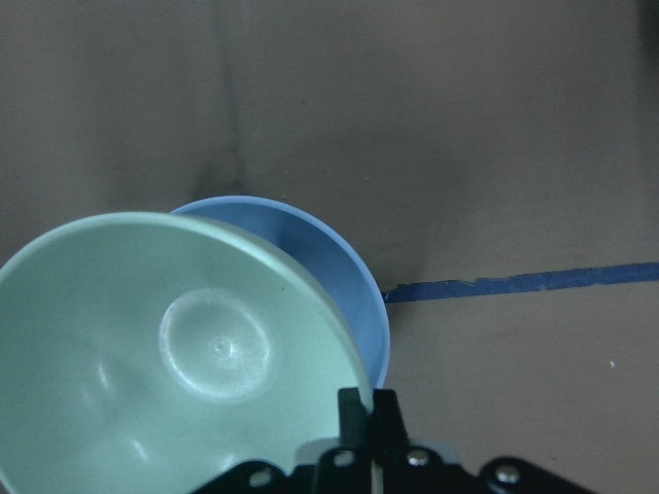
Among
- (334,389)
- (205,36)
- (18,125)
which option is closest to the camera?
(334,389)

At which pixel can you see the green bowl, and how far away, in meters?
[175,350], 0.209 meters

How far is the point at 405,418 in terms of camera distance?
282mm

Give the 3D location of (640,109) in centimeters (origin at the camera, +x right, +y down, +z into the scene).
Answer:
(15.2, -6.7, 23.6)

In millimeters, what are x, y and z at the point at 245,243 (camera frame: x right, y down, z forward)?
(-27, 0, 145)

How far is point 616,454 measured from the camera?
274 mm

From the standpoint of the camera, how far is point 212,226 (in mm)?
147

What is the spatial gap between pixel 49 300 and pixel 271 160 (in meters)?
0.129

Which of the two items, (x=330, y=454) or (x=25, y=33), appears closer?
(x=330, y=454)

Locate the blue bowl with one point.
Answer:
(336, 278)

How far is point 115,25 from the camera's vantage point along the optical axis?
0.254 metres

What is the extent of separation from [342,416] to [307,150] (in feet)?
0.512

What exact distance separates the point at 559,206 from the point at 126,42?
246mm

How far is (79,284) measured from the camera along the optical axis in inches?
6.96

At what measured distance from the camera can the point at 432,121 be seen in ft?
0.811

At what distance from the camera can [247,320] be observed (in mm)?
205

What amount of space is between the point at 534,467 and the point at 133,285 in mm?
153

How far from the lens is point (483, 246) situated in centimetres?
25.7

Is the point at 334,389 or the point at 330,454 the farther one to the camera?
the point at 334,389
